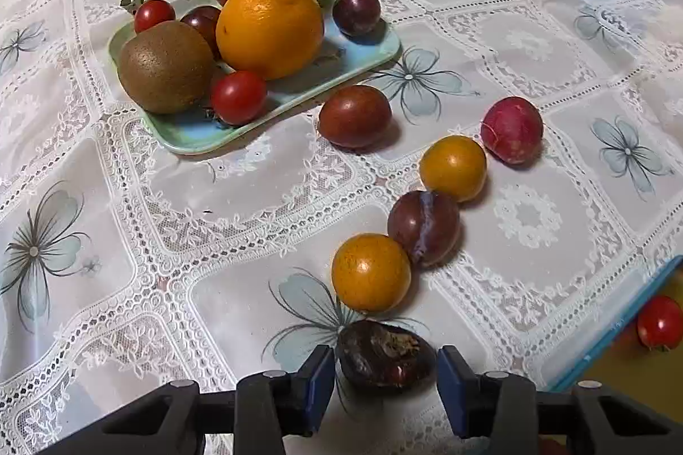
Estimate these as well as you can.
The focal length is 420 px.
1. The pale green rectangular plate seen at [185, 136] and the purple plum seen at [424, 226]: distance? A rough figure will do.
Approx. 15 centimeters.
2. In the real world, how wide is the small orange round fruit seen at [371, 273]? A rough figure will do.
Approx. 4 centimeters.
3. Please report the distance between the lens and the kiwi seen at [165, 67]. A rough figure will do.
Approx. 20 centimeters.
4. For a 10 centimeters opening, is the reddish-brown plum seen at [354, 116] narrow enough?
Yes.
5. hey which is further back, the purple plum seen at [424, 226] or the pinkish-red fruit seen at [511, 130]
The pinkish-red fruit.
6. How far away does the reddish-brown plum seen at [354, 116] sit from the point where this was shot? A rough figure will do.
Approx. 23 centimeters.
